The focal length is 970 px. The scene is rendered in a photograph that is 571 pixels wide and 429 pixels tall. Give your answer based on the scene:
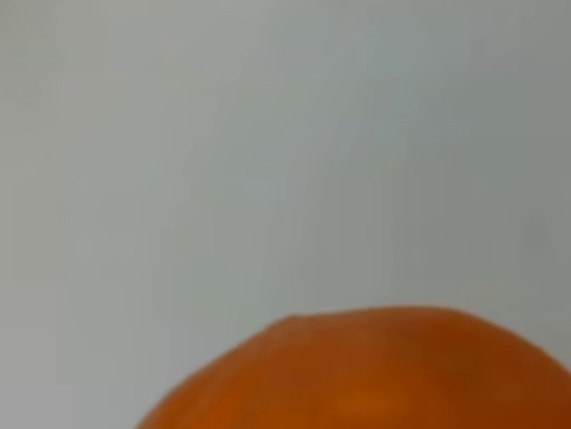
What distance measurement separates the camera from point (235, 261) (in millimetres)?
236

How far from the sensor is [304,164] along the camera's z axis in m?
0.233

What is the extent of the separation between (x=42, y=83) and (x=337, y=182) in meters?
0.072

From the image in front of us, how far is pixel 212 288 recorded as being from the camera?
9.35 inches

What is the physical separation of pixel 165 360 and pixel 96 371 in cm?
1.7

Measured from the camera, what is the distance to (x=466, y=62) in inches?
8.98

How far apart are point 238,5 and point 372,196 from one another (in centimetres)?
5.4

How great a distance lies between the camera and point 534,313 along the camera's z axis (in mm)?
234

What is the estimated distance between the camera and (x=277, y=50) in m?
0.230

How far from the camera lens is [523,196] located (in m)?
0.231

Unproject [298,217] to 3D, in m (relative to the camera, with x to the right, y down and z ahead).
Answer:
(0.003, 0.001, 0.234)

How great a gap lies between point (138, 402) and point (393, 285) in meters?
0.069

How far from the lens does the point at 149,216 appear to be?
236 mm

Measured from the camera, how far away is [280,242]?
0.235 metres

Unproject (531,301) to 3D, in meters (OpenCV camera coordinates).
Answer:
(0.060, 0.021, 0.234)

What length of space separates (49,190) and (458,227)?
9.7 centimetres

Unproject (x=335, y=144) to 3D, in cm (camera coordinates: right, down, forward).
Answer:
(1.2, -1.6, 23.2)

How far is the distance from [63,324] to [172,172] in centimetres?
4.6
